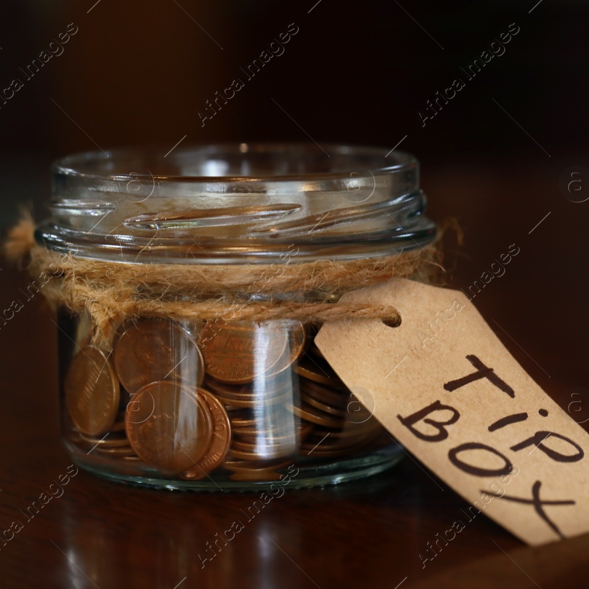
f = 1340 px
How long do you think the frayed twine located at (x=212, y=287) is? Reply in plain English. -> Approximately 0.092 metres.
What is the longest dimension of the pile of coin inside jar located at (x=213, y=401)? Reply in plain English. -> It's 0.065 metres long.
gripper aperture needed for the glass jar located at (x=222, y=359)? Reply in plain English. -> 0.090 metres
